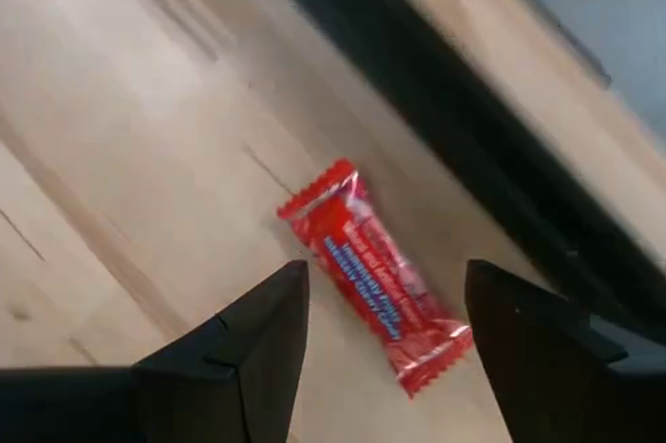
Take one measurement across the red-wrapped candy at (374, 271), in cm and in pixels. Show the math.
Real span ≈ 6.1 cm
Edges: (311, 184), (445, 368)
Apparent span = √((445 - 311)² + (368 - 184)²) = 228 px
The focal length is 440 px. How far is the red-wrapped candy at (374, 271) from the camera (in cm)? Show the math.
Distance from the camera = focal length · real span / apparent span = 440 · 6.1 / 228 = 11.8 cm
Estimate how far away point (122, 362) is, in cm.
13.2
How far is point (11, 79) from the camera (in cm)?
13.3
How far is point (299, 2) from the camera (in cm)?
11.9
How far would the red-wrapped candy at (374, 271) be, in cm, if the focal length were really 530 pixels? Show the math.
Distance from the camera = focal length · real span / apparent span = 530 · 6.1 / 228 = 14.2 cm
